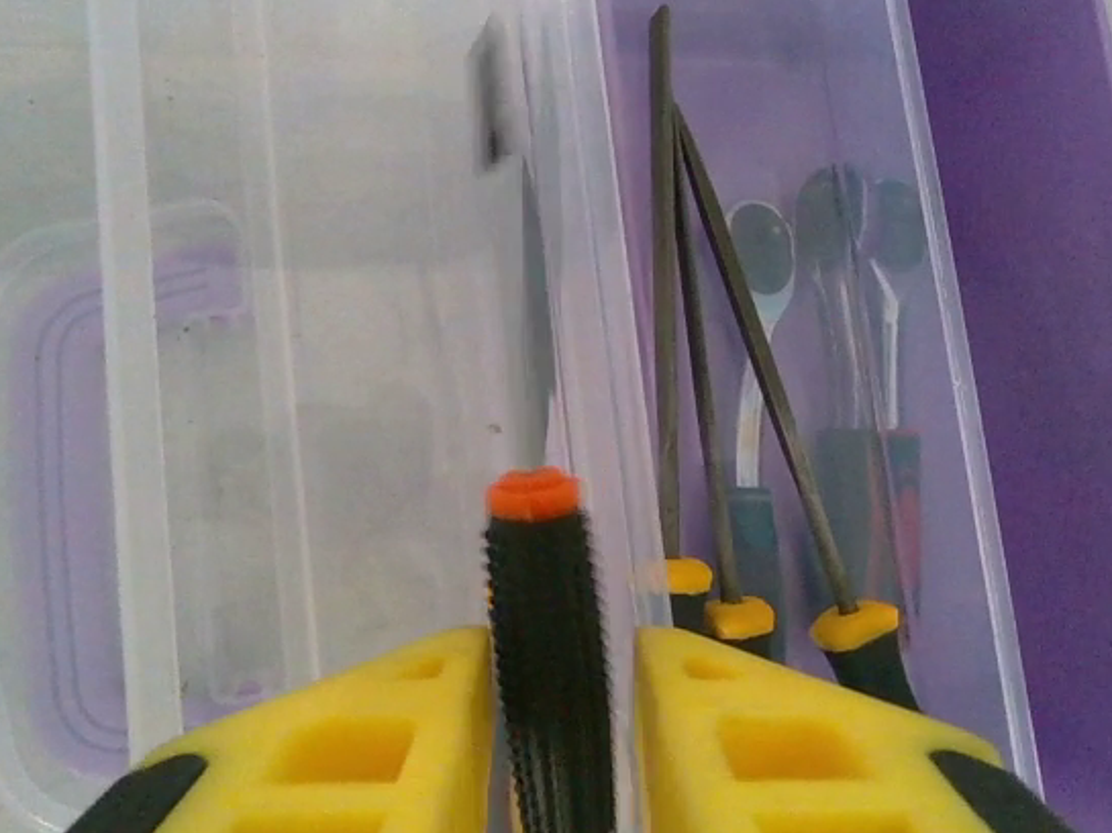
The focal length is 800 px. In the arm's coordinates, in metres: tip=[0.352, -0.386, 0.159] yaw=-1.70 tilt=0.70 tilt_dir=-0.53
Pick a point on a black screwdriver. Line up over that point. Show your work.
Black screwdriver: pixel (545, 593)
Going straight down, the gripper lands at: (564, 673)
Error right in the image ≈ -0.003 m
Error up in the image ≈ 0.010 m
Image right, in the arm's axes = (cos(yaw), sin(yaw)) = (cos(-1.70), sin(-1.70)) = (-0.129, -0.992)
Image up, in the arm's axes = (-sin(yaw), cos(yaw)) = (0.992, -0.129)
Move = error right * image right + error up * image up = -0.003 * (-0.129, -0.992) + 0.010 * (0.992, -0.129) = (0.010, 0.002) m
New position = tip + move = (0.352, -0.386) + (0.010, 0.002) = (0.362, -0.384) m
Distance to move = sqrt(0.010^2 + 0.002^2) = 0.010 m
Lined up before moving (within 0.02 m)? 0.010 < 0.02, so yes
